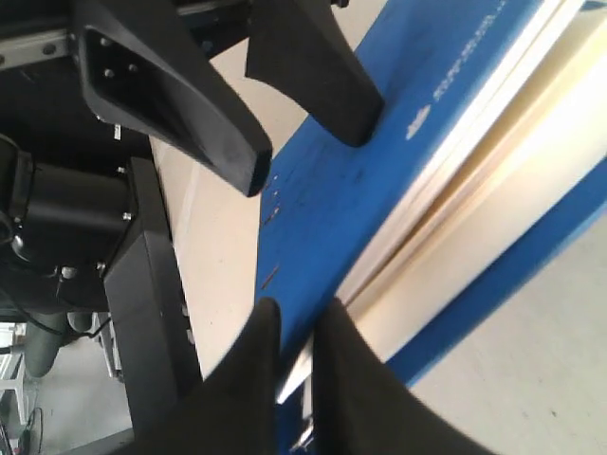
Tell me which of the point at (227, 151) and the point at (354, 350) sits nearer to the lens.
the point at (354, 350)

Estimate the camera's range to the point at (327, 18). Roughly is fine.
roughly 138 millimeters

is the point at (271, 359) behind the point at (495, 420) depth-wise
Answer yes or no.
no

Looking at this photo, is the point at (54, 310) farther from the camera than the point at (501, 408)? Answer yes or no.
yes

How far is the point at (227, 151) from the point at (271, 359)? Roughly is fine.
roughly 61 millimeters

